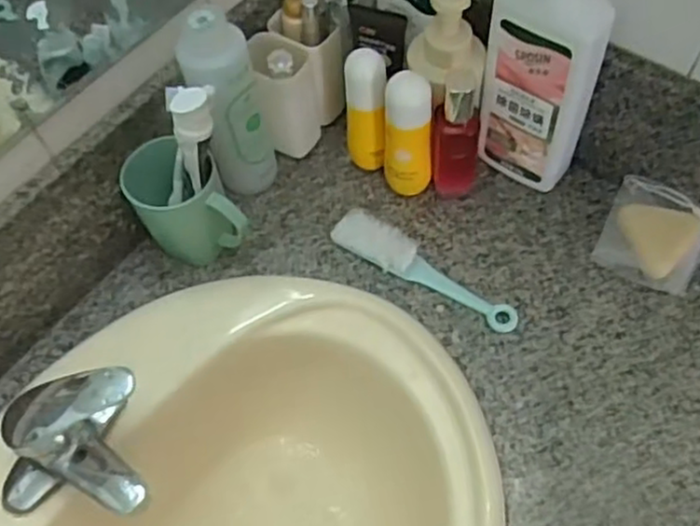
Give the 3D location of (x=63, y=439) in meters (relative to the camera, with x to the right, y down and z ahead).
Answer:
(-0.225, 0.140, 0.568)

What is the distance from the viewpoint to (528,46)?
1.982 ft

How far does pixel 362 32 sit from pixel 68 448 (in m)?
0.452

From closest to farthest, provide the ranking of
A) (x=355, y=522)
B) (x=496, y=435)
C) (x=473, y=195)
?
(x=496, y=435)
(x=355, y=522)
(x=473, y=195)

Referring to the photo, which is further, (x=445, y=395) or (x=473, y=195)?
(x=473, y=195)

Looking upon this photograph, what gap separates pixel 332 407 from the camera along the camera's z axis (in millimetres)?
670

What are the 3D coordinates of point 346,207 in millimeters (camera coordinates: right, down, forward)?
(-3, -58, 747)

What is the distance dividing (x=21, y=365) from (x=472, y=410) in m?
0.422

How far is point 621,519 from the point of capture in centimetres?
56.9

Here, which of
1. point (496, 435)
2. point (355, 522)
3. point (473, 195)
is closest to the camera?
point (496, 435)

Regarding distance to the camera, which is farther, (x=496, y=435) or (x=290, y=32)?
(x=290, y=32)

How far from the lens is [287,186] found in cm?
77.0

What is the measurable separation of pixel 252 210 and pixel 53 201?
0.203m

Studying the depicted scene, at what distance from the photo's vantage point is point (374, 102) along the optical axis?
0.669 metres

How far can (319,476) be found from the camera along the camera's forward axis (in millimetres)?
684

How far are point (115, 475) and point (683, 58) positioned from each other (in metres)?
0.598

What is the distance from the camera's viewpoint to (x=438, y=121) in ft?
2.177

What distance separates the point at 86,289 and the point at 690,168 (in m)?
0.599

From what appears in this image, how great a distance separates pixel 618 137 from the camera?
682mm

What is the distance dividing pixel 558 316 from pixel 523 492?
17.3 centimetres

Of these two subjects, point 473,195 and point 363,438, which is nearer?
point 363,438

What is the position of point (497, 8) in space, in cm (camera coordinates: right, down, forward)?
(12.7, -21.8, 60.2)

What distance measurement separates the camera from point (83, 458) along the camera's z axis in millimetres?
587
